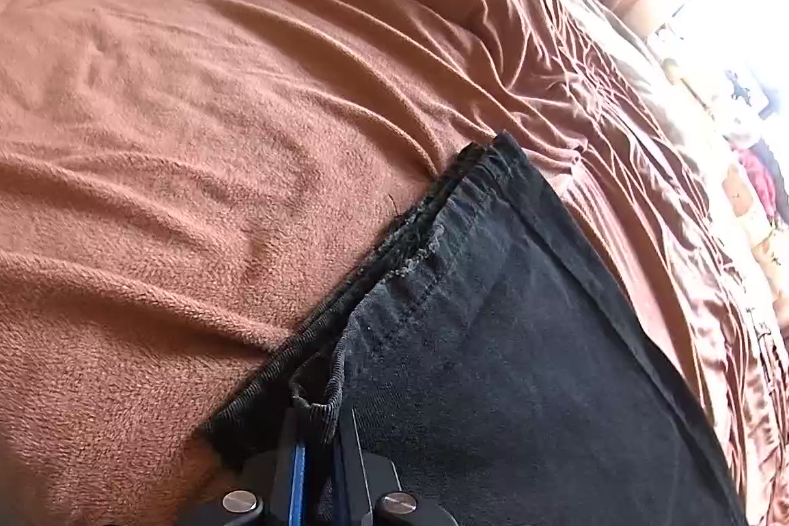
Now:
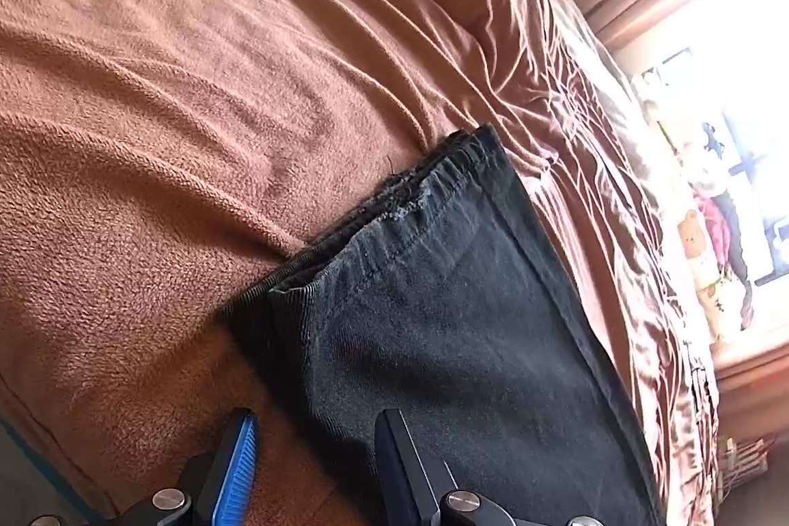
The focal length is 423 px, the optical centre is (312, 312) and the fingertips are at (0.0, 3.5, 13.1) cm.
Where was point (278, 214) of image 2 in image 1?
[257, 300]
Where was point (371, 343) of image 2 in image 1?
[382, 423]
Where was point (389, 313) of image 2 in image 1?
[406, 382]
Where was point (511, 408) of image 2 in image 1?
[561, 449]
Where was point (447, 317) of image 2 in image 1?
[477, 368]
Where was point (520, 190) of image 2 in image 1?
[551, 197]
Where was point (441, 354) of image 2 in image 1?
[470, 413]
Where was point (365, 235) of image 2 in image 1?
[366, 307]
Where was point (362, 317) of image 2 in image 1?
[371, 397]
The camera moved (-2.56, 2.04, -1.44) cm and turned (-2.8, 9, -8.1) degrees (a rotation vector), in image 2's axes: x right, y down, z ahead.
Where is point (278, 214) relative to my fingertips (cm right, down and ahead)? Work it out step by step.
In image 1: (257, 300)
Lens distortion: small
Corrected for the turn = (257, 300) rotated by (2.8, -9, 8.1) degrees = (191, 266)
Parallax in x = 191 - 278 = -87 px
Pixels from centre = 191 - 312 = -121 px
Depth = (focal length * move right - pixels from centre * move ahead) / parallax = (423 * (-2.56) - (-121) * (-1.44)) / (-87) = (-1082.88 - 174.24) / (-87) = -1257.12 / (-87) = 14.4 cm
Right of the camera = (x - centre x) * depth / focal length = (278 - 312) * 14.4 / 423 = -1.2 cm
Down from the camera = (y - centre y) * depth / focal length = (214 - 312) * 14.4 / 423 = -3.3 cm
From the fingertips = (right, down, depth) - fingertips = (-1.2, -3.3, 14.4) - (0.0, 3.5, 13.1) = (-1.2, -6.8, 1.3) cm
Would closing now pinch that exact spot? no
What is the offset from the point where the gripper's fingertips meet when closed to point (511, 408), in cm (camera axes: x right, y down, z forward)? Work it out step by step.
In image 1: (561, 449)
Lens distortion: too large to triangulate
Depth ~ 18.9 cm
Right of the camera ~ 9.9 cm
Down from the camera ~ 4.7 cm
From the fingertips = (right, down, depth) - fingertips = (9.9, 4.7, 18.9) - (0.0, 3.5, 13.1) = (9.9, 1.2, 5.8) cm
Would closing now pinch that exact spot? no
